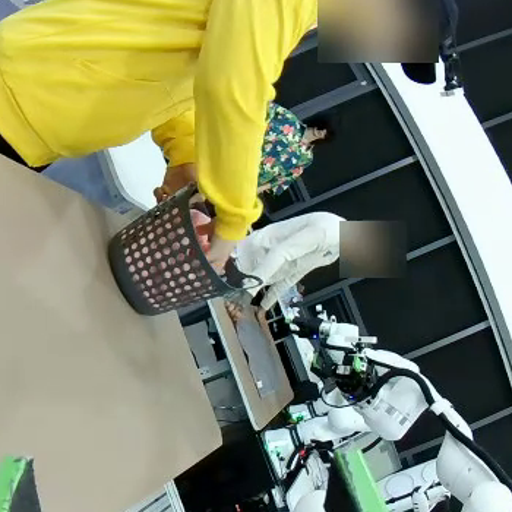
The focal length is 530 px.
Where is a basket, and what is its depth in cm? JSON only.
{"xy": [163, 272], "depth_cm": 101.0}
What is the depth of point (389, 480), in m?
3.294
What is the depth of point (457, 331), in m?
4.537
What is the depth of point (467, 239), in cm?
435.4
